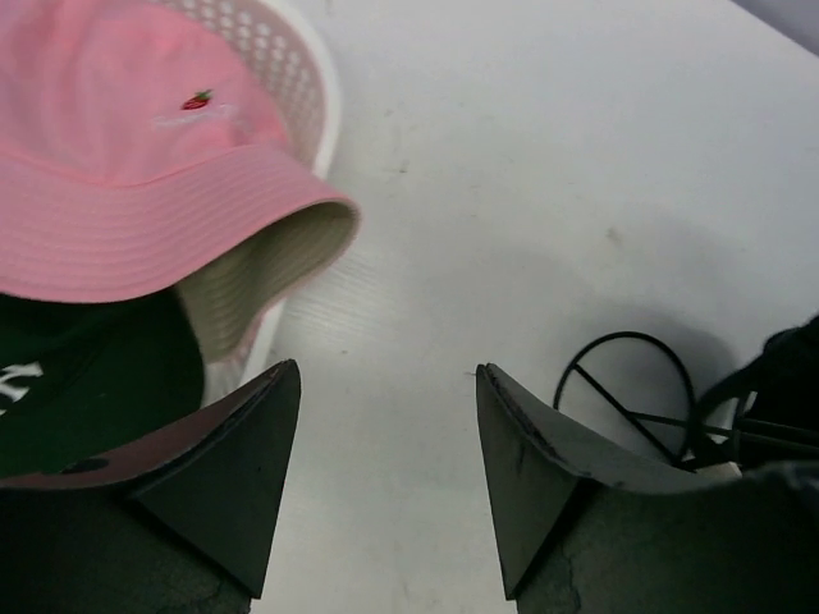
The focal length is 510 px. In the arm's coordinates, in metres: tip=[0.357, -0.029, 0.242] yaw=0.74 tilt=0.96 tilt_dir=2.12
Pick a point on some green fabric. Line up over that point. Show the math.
Green fabric: pixel (95, 376)
Going straight down, the gripper lands at: (324, 348)
Offset right in the picture ≈ -0.135 m
Offset up in the picture ≈ -0.015 m
Picture right, in the arm's axes = (cos(yaw), sin(yaw)) = (cos(0.74), sin(0.74)) = (0.738, 0.674)
Picture up, in the arm's axes = (-sin(yaw), cos(yaw)) = (-0.674, 0.738)
Move = offset right * picture right + offset up * picture up = -0.135 * (0.738, 0.674) + (-0.015) * (-0.674, 0.738) = (-0.090, -0.102) m
Goal = tip + move = (0.357, -0.029) + (-0.090, -0.102) = (0.267, -0.131) m
Distance to move = sqrt((-0.090)^2 + (-0.102)^2) = 0.136 m
Lined up already (within 0.02 m)? 0.136 >= 0.02, so no
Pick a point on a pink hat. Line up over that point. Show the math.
Pink hat: pixel (146, 159)
Going straight down, the gripper lands at: (324, 348)
Offset right in the picture ≈ -0.098 m
Offset up in the picture ≈ 0.095 m
Picture right, in the arm's axes = (cos(yaw), sin(yaw)) = (cos(0.74), sin(0.74)) = (0.738, 0.674)
Picture up, in the arm's axes = (-sin(yaw), cos(yaw)) = (-0.674, 0.738)
Move = offset right * picture right + offset up * picture up = -0.098 * (0.738, 0.674) + 0.095 * (-0.674, 0.738) = (-0.136, 0.004) m
Goal = tip + move = (0.357, -0.029) + (-0.136, 0.004) = (0.221, -0.025) m
Distance to move = sqrt((-0.136)^2 + 0.004^2) = 0.136 m
Lined up already (within 0.02 m)? 0.136 >= 0.02, so no
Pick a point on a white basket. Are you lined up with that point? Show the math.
White basket: pixel (274, 39)
Going straight down, the gripper lands at: (324, 348)
Offset right in the picture ≈ -0.039 m
Offset up in the picture ≈ 0.181 m
Picture right, in the arm's axes = (cos(yaw), sin(yaw)) = (cos(0.74), sin(0.74)) = (0.738, 0.674)
Picture up, in the arm's axes = (-sin(yaw), cos(yaw)) = (-0.674, 0.738)
Move = offset right * picture right + offset up * picture up = -0.039 * (0.738, 0.674) + 0.181 * (-0.674, 0.738) = (-0.151, 0.107) m
Goal = tip + move = (0.357, -0.029) + (-0.151, 0.107) = (0.206, 0.078) m
Distance to move = sqrt((-0.151)^2 + 0.107^2) = 0.185 m
Lined up (within 0.02 m)? 0.185 >= 0.02, so no
